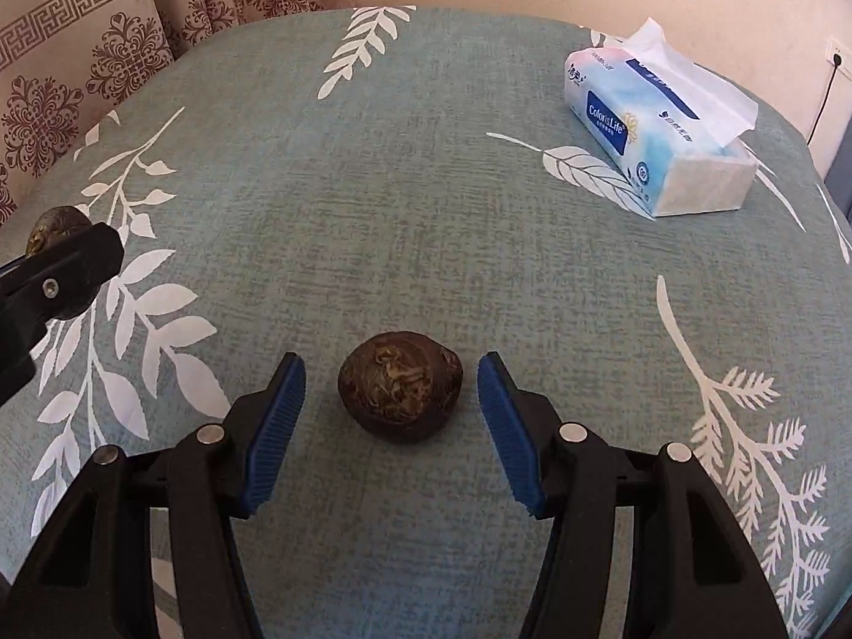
Query: If a level laser beam moves upward across the image from its bottom, which of the tissue pack or the round brown fruit at <400, 380> does it cross first?
Result: the round brown fruit
Query: If the round brown fruit at <400, 380> were in the middle of the frame, which direction, right or left, would the camera turn to put the tissue pack there instead?
Result: right
Query: If the arm picks up the tissue pack and sets it down on the round brown fruit at <400, 380>, is its sideways motion in the image rightward?
Result: no
